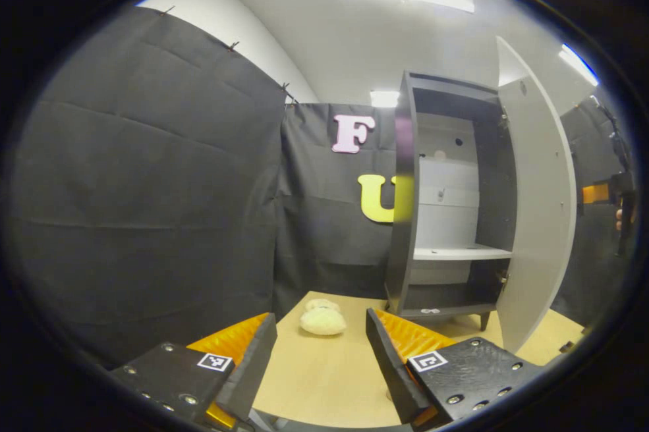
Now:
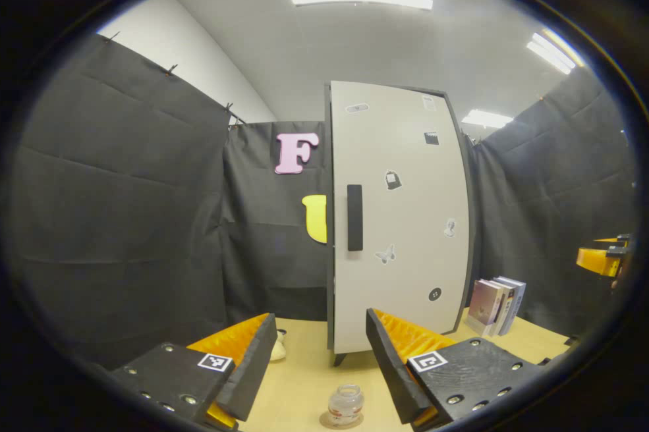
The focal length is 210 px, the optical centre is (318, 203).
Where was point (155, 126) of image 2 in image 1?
[218, 94]
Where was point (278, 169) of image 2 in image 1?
[335, 148]
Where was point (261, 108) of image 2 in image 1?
[307, 92]
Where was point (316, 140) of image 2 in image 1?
[373, 123]
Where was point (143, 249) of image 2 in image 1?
[199, 215]
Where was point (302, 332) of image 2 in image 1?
[354, 308]
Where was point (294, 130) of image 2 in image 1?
[350, 112]
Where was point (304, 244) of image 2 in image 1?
[358, 221]
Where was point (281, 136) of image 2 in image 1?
[338, 117]
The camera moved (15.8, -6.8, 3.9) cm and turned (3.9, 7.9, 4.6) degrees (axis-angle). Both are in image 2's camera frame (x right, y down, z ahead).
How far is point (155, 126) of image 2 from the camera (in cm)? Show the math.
Match in image 1: (218, 94)
Lens distortion: too large to triangulate
Depth by eye ≈ 71.3 cm
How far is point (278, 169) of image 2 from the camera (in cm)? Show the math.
Match in image 1: (335, 148)
Lens distortion: too large to triangulate
Depth by eye ≈ 131.6 cm
